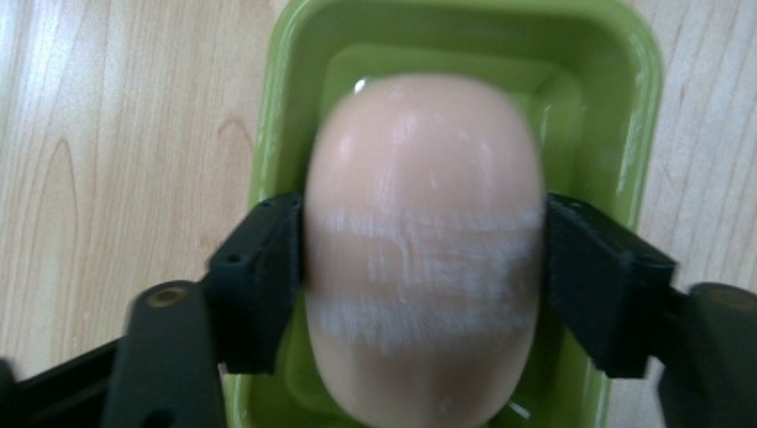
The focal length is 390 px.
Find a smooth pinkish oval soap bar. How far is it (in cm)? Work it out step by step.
Pixel: (424, 193)
Edge pixels: (306, 251), (540, 251)
Span in the image = 540 - 306 = 234 px
Actual span ~ 4.7 cm
Distance from the camera = focal length * actual span / span in the image = 390 * 4.7 / 234 = 7.8 cm
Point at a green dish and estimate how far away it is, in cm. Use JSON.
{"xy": [566, 52], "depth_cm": 9.5}
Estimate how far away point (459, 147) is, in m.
0.073
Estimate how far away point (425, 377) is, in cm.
7.6
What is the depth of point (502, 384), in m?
0.079
